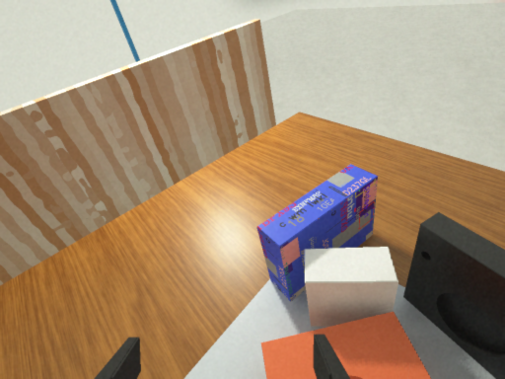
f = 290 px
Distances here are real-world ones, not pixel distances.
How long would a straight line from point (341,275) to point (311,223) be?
approx. 5.3 centimeters

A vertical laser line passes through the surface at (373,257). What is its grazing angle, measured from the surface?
approx. 90 degrees

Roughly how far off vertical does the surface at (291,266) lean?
approx. 0 degrees

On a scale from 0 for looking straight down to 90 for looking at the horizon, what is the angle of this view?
approx. 52 degrees

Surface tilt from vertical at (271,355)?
approx. 90 degrees

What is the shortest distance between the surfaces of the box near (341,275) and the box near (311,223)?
approx. 0.6 centimeters

